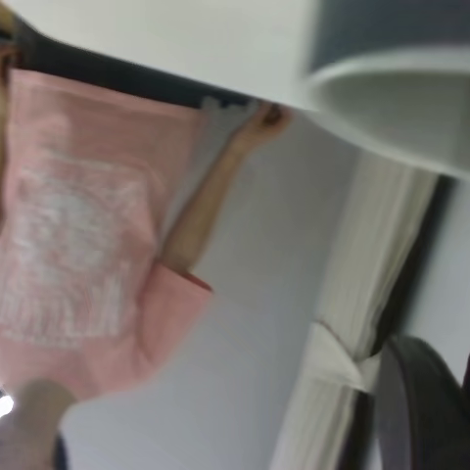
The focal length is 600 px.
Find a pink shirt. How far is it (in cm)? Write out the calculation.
Pixel: (65, 299)
Opposite edges: (46, 378), (114, 92)
Apparent size = sqrt((114 - 46)^2 + (378 - 92)^2) = 294 px
Real size: about 49.7 cm
Depth = focal length * real size / apparent size = 600 * 49.7 / 294 = 101.4 cm
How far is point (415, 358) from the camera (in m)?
0.113
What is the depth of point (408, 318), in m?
1.045
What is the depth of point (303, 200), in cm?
143.5
